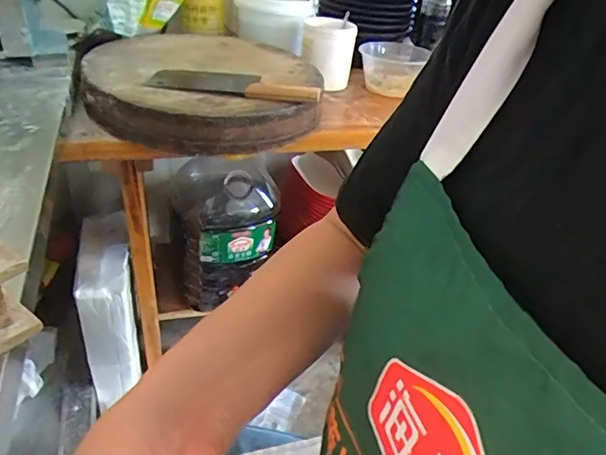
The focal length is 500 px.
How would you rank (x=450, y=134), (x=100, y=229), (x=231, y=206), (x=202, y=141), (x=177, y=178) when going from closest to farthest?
(x=450, y=134), (x=202, y=141), (x=100, y=229), (x=231, y=206), (x=177, y=178)

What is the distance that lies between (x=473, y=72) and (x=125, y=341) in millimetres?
902

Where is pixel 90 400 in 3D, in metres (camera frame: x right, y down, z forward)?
(-0.433, 0.354, 1.022)

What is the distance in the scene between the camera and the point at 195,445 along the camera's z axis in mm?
226

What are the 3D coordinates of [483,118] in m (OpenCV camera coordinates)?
(0.078, -0.048, 0.218)

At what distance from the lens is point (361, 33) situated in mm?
1148

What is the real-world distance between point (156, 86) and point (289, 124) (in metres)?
0.236

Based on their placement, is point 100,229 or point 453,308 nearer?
point 453,308

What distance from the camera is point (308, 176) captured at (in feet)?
4.521

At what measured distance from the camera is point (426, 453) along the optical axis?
0.182 metres

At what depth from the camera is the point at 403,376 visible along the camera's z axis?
0.659 feet

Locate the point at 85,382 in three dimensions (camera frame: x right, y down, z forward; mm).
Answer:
(-450, 320, 1035)

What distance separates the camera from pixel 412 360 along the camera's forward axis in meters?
0.198

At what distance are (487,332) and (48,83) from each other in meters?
0.827

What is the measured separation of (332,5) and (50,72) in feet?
2.161

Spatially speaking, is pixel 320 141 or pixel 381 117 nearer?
pixel 320 141

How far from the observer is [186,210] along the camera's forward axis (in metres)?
1.151

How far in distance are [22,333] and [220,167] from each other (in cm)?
89.8

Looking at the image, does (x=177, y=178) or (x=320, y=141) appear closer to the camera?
(x=320, y=141)

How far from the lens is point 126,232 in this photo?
3.334ft

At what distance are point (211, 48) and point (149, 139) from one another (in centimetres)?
38.6

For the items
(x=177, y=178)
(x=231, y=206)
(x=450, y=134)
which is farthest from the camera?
(x=177, y=178)

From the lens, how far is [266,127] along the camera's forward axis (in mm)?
815
